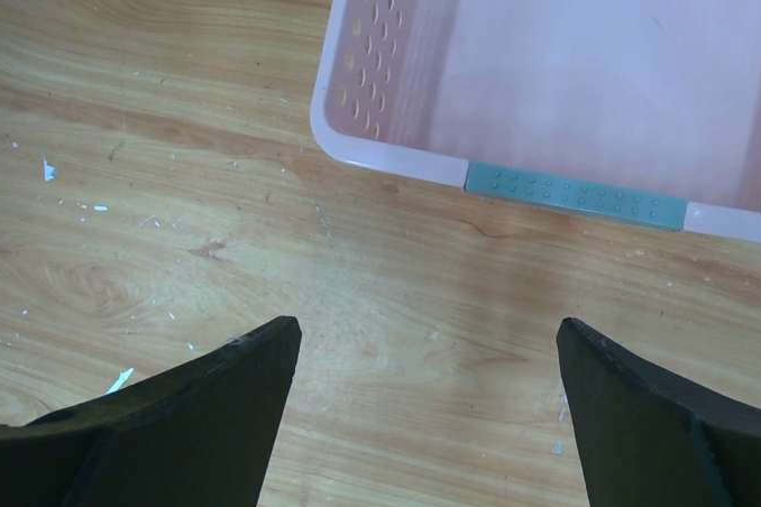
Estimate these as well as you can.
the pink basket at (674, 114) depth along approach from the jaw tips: 14 cm.
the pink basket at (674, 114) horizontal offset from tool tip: 12 cm to the right.
